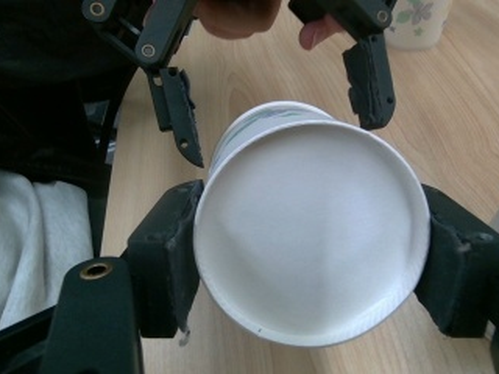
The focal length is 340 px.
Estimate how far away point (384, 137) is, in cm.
27.4
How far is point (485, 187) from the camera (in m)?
0.232
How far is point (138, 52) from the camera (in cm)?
13.8
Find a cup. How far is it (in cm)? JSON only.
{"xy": [304, 240], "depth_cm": 8.1}
